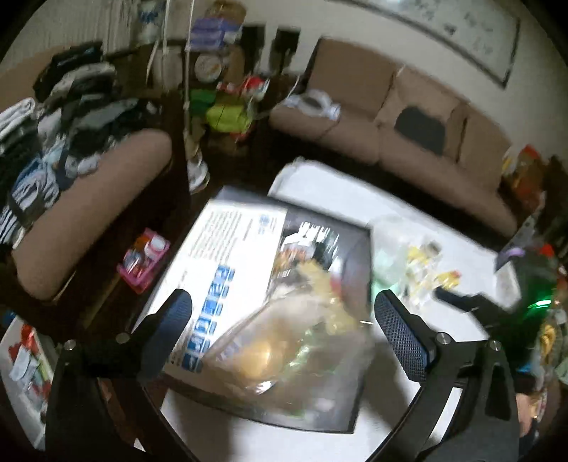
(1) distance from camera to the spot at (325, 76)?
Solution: 1289 mm
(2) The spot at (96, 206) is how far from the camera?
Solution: 450 mm
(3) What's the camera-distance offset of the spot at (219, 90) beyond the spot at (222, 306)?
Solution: 918 mm
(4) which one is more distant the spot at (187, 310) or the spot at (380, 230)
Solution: The spot at (380, 230)
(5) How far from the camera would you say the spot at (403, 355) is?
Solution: 71 mm
